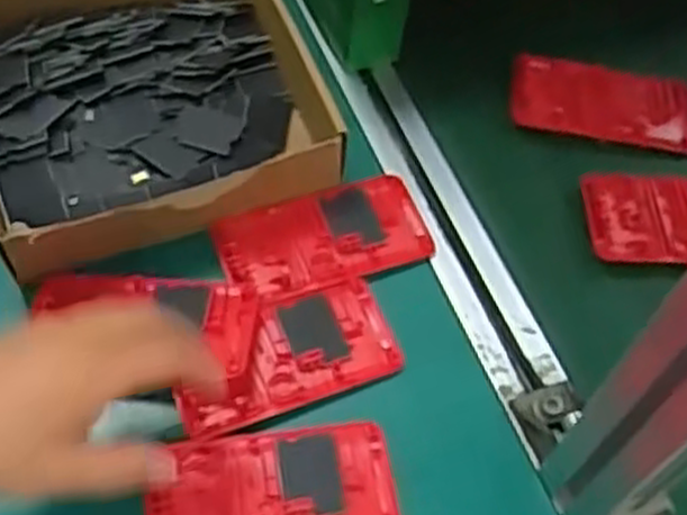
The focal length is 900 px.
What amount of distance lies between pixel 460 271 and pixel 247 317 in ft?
0.42

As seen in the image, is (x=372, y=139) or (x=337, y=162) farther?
(x=372, y=139)

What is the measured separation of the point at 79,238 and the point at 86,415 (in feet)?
0.50

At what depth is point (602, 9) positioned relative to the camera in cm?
69.6

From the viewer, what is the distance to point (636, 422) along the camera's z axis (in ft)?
1.15

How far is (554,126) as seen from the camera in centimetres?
59.4

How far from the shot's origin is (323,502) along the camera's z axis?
0.44 meters

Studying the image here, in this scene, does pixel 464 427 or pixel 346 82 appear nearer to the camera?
pixel 464 427

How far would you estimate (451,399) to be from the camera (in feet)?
1.61

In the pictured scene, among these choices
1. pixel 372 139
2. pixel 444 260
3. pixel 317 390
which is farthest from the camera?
pixel 372 139

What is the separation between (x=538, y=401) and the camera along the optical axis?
48.0 centimetres

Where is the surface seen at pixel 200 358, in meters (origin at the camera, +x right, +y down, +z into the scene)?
(-0.060, 0.042, 0.380)

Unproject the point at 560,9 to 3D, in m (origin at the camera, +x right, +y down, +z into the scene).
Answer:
(0.166, -0.190, 0.690)

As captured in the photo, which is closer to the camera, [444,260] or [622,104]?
[444,260]

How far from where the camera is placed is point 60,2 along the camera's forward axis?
0.58 meters

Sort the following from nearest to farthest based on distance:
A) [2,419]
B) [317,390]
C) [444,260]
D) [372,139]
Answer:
1. [2,419]
2. [317,390]
3. [444,260]
4. [372,139]

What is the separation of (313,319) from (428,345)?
0.07 meters

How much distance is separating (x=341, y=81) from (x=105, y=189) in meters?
0.17

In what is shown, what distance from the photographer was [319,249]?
1.709 feet

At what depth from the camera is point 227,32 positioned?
1.909ft

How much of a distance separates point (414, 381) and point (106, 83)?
0.864 ft

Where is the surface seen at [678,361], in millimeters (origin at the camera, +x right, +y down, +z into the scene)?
(113, 35, 307)

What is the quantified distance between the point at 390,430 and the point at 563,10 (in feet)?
1.24
